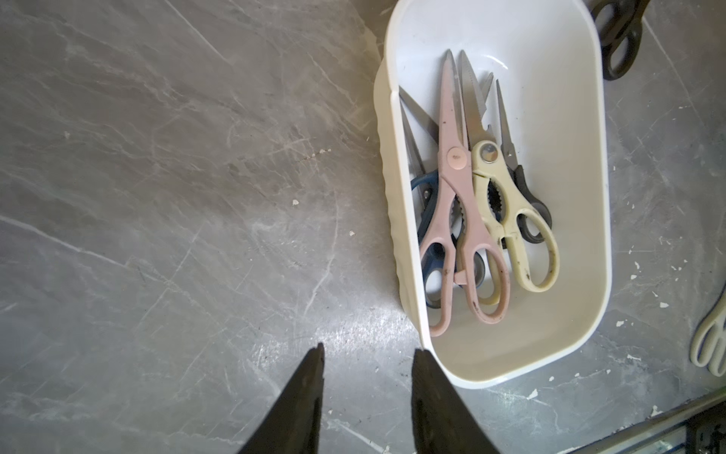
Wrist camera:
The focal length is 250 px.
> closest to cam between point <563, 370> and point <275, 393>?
point <275, 393>
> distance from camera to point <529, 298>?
~0.212 m
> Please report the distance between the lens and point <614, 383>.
~0.299 m
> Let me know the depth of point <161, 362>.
~0.176 m
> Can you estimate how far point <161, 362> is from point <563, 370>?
~0.377 m
